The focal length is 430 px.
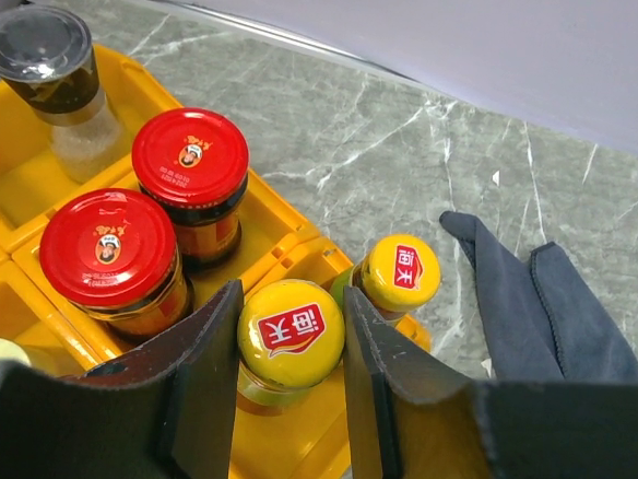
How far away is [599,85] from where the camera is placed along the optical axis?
44.9cm

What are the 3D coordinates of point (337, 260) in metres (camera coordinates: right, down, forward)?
(0.014, 0.017, 0.340)

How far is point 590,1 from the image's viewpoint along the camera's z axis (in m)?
0.378

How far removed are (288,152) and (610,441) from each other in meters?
0.405

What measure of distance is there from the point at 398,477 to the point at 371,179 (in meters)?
0.377

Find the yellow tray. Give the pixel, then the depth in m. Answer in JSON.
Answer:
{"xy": [10, 180], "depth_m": 0.353}

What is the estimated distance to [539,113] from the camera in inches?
19.43

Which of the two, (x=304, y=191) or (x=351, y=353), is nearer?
(x=351, y=353)

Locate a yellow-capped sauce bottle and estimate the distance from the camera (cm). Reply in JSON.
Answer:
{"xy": [291, 334], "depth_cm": 12.3}

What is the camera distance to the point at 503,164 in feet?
1.523

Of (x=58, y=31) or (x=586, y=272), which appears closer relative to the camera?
(x=58, y=31)

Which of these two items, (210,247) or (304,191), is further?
(304,191)

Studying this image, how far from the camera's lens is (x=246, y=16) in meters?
0.480

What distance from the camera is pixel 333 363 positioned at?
12.6 cm

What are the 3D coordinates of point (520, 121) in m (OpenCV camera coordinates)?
(0.233, -0.136, 0.494)

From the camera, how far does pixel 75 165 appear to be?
341 mm

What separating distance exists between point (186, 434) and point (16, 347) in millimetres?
196

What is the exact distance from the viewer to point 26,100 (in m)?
0.271

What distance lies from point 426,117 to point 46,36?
0.355 metres
